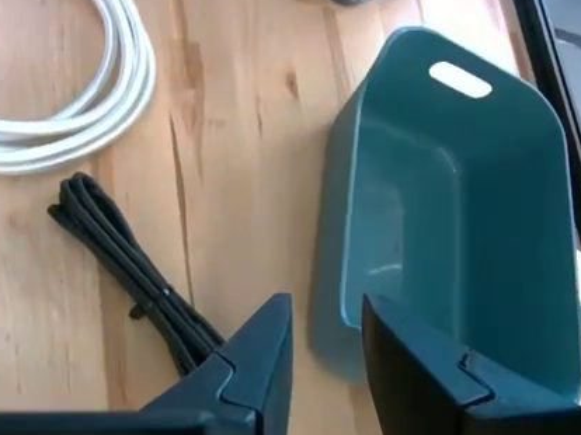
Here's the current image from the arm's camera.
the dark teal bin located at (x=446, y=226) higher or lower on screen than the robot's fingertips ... higher
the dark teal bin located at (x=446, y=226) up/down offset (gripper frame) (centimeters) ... down: 5.1
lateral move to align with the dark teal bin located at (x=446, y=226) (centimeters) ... right: 10.1
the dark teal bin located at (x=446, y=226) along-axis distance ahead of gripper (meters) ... 0.220
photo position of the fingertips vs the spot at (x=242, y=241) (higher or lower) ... lower
